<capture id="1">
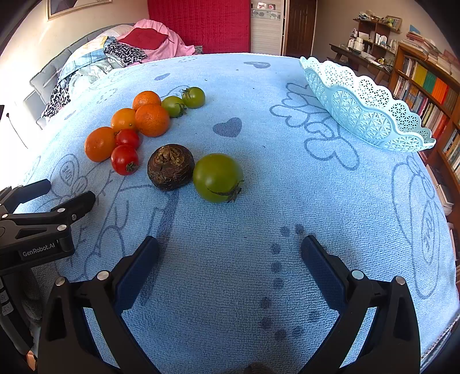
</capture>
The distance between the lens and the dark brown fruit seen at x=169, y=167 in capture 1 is thirteen centimetres.
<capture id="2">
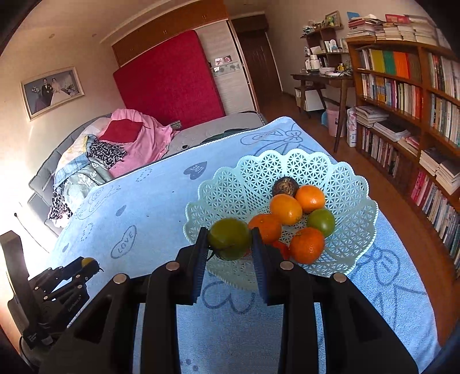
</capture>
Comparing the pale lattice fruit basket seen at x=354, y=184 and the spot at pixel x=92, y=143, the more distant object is the spot at pixel x=92, y=143.
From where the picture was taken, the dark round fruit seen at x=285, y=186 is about twenty-three centimetres away.
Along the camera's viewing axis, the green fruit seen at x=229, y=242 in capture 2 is eleven centimetres out.
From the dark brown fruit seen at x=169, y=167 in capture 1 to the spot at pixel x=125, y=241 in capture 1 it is seven centimetres.
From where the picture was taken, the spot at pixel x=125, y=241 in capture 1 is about eleven centimetres away.
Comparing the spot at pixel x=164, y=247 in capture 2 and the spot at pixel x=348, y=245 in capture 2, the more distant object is the spot at pixel x=164, y=247 in capture 2.
